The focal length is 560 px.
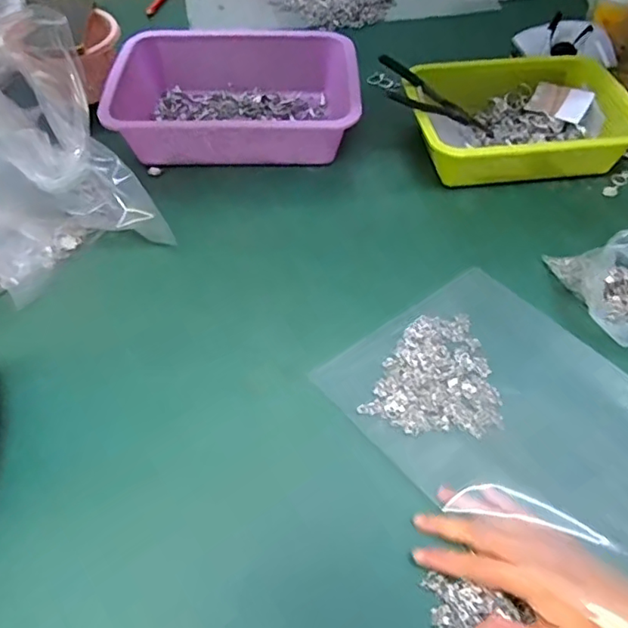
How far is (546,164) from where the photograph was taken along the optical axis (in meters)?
0.670

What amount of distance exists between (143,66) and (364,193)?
35.7 centimetres

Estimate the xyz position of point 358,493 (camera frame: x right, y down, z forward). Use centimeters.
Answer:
(3.5, 13.9, 44.0)

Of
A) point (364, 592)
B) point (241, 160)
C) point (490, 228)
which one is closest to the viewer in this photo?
point (364, 592)

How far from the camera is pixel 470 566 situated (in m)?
0.388

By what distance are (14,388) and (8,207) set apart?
0.221m

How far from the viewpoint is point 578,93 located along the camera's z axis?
72.0 centimetres

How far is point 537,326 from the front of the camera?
0.539m

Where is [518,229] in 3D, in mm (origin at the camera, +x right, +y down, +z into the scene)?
(231, -96, 628)

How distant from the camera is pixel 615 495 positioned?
0.409 metres

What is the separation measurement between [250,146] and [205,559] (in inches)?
18.33

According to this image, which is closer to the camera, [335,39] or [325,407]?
[325,407]

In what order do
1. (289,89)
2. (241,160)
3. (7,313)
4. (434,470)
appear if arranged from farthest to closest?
(289,89)
(241,160)
(7,313)
(434,470)

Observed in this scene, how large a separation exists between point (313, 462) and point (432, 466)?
9.5 cm

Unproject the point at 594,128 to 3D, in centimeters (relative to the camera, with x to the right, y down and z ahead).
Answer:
(35.5, -23.5, 69.8)

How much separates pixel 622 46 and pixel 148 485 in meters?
0.848

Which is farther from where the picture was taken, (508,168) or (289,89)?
(289,89)

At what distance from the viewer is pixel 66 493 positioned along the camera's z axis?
1.449ft

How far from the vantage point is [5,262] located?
0.566 metres

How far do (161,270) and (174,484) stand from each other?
0.231 meters

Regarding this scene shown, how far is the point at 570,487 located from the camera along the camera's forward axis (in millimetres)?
420

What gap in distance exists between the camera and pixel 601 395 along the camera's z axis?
485 millimetres

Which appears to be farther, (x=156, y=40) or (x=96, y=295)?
(x=156, y=40)
